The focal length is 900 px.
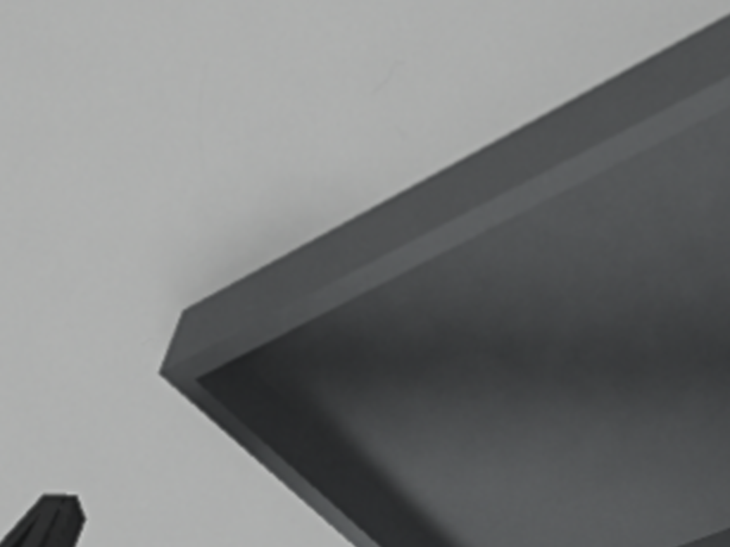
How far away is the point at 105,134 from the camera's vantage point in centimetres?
12.1

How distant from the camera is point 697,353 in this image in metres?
0.131

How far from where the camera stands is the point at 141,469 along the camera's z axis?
16.1 centimetres

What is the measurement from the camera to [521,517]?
0.516 ft

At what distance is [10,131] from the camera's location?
0.122 m

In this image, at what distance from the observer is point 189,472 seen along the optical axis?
0.526ft
